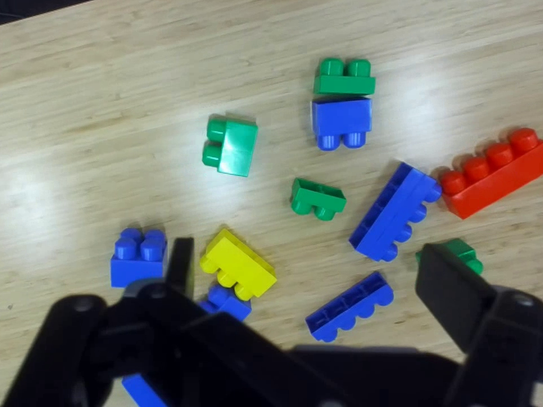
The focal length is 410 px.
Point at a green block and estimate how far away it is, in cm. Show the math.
Pixel: (319, 199)
Edges: (292, 194), (343, 208)
Size in the image = √((343 - 292)² + (208 - 194)²) = 53 px
Physical size ≈ 6.7 cm
Depth = focal length · physical size / size in the image = 410 · 6.7 / 53 = 51.8 cm
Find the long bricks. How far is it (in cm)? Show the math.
Pixel: (396, 217)
Edges: (367, 257), (424, 173)
Size in the image = √((424 - 367)² + (257 - 173)²) = 102 px
Physical size ≈ 12.7 cm
Depth = focal length · physical size / size in the image = 410 · 12.7 / 102 = 51.0 cm
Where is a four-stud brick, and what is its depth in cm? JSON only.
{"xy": [500, 180], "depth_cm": 51.3}
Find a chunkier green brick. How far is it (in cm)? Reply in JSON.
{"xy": [238, 148], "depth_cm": 49.1}
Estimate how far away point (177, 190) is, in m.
0.539
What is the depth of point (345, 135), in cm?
49.7
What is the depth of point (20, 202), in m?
0.539
